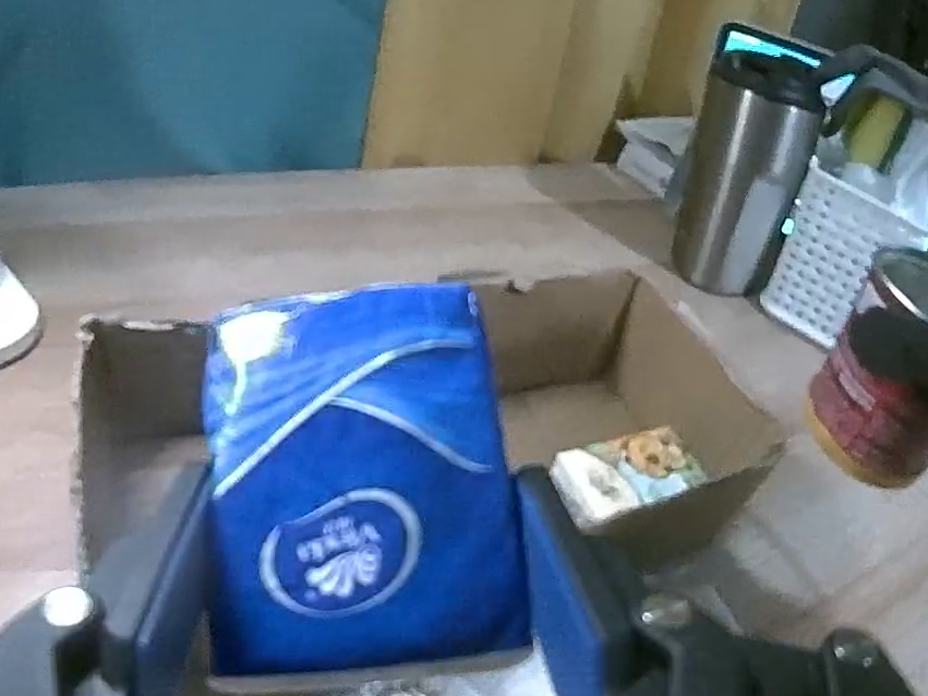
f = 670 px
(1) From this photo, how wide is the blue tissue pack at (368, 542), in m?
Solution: 0.05 meters
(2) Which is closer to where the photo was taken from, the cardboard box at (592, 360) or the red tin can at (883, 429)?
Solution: the red tin can
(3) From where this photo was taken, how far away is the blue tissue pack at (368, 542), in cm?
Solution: 10 centimeters
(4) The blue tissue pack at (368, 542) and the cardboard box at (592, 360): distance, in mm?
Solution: 261 millimeters
